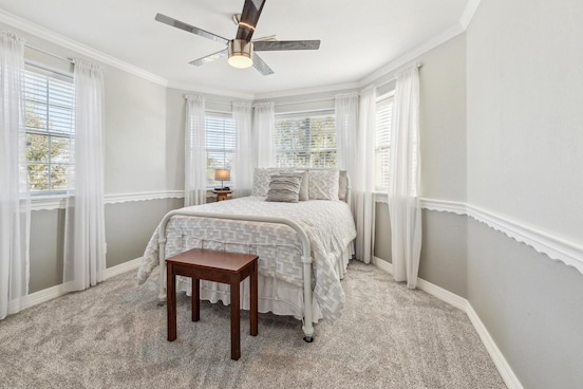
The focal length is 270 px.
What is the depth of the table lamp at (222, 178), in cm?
413.3
